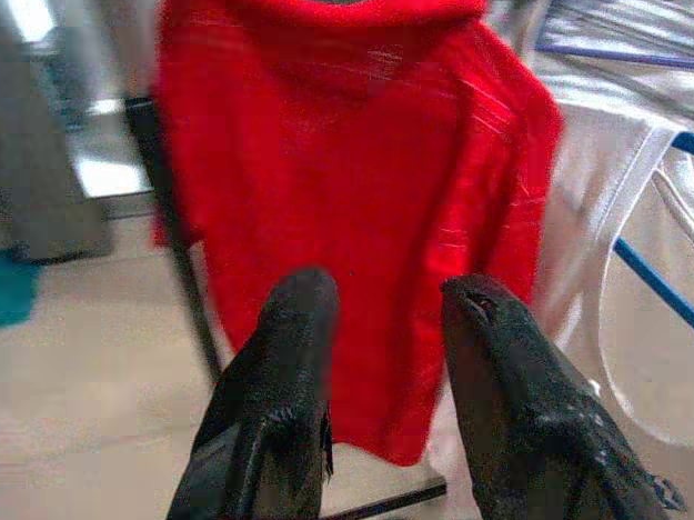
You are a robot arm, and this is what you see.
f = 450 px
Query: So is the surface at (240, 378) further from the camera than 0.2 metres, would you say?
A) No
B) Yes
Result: A
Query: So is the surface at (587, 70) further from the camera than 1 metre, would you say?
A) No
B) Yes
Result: A
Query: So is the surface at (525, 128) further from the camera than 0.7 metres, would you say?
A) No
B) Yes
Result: A
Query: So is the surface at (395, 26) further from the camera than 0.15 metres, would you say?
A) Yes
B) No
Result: A
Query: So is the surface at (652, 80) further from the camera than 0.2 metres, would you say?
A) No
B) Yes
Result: B
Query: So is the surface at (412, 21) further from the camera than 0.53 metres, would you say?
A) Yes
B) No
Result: B
